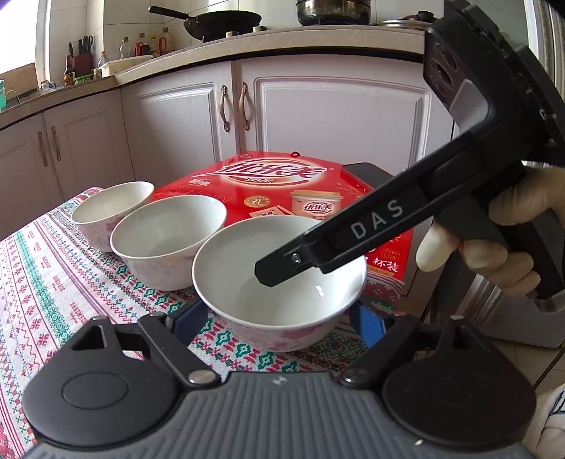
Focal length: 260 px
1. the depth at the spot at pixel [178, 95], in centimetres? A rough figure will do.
75 centimetres
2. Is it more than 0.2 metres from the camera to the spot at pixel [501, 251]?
No
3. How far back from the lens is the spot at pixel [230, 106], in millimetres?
683 millimetres
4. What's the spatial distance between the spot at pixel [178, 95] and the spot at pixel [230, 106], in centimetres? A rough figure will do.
23 centimetres
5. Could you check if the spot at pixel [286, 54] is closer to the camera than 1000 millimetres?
Yes
